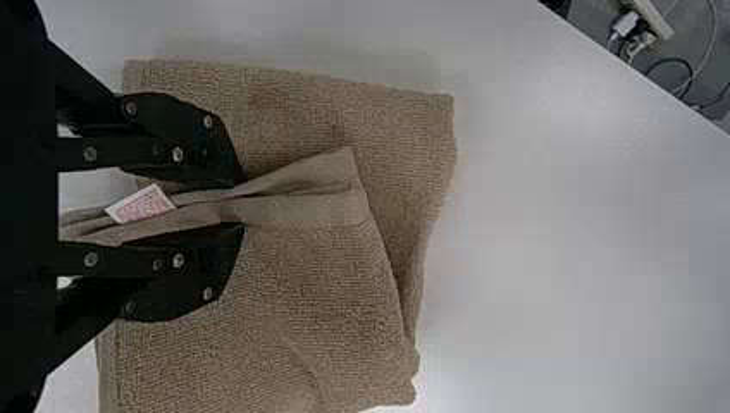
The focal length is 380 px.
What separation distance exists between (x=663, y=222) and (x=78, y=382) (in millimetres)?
444

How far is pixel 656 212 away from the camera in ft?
0.975

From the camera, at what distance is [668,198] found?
29.6 cm

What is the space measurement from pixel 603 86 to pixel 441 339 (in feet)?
0.713

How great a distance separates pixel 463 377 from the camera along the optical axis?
305 millimetres

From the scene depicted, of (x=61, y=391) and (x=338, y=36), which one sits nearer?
(x=338, y=36)

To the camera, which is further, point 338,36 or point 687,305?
point 687,305

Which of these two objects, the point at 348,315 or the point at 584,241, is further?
the point at 584,241

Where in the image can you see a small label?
(140,203)

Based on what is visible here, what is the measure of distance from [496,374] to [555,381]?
61 mm

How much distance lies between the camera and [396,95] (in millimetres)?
215

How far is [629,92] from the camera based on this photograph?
0.263 metres

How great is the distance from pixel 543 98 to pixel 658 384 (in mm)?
311

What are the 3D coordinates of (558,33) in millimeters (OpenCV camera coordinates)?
(121, -111, 240)

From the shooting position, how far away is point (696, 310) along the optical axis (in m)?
0.338

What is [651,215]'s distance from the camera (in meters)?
0.297

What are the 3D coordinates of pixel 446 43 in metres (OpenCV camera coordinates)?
(0.046, -0.098, 0.226)

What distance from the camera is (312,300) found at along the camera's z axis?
0.214 metres
